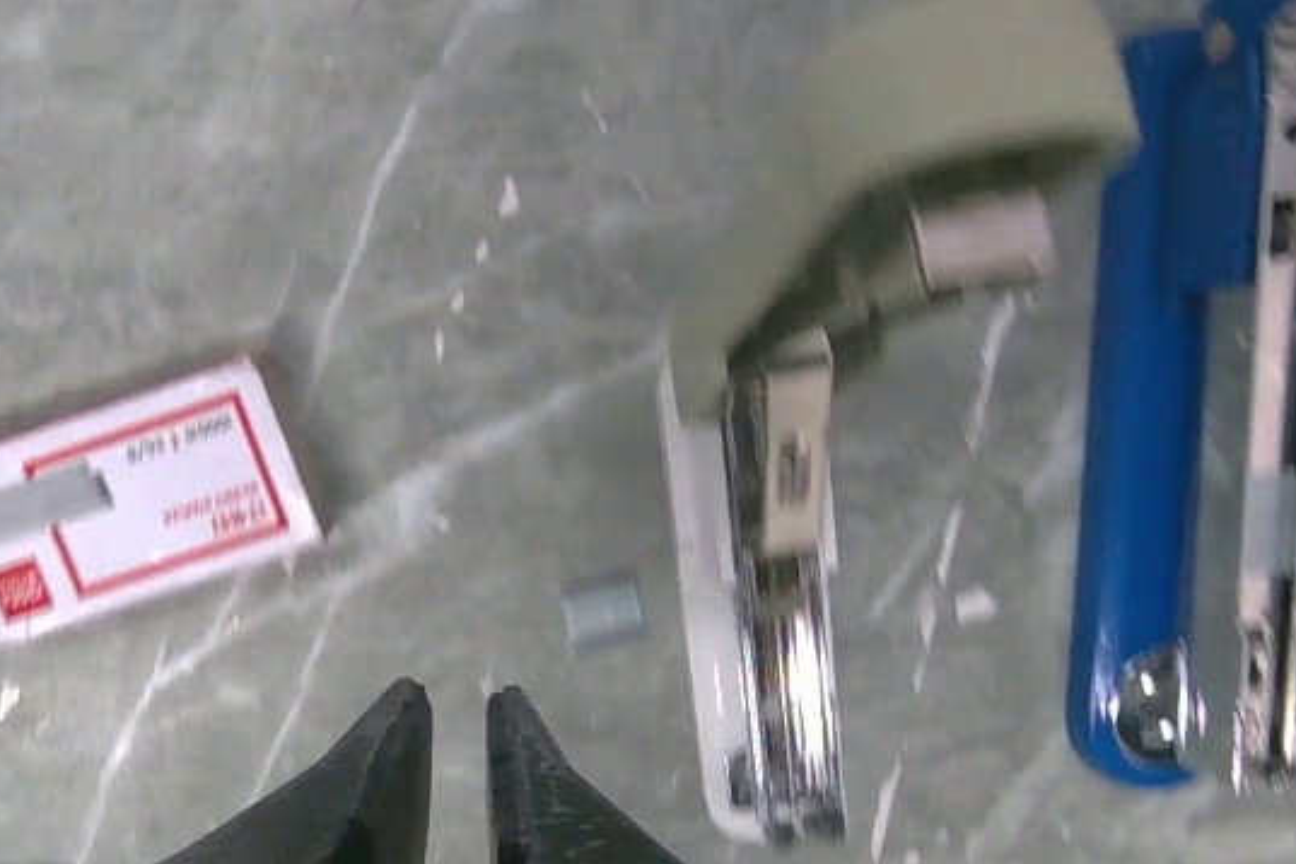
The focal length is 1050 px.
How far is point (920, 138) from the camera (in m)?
0.09
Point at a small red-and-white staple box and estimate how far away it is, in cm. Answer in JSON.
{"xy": [119, 498], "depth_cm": 19.4}
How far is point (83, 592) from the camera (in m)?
0.20
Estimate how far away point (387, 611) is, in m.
0.22
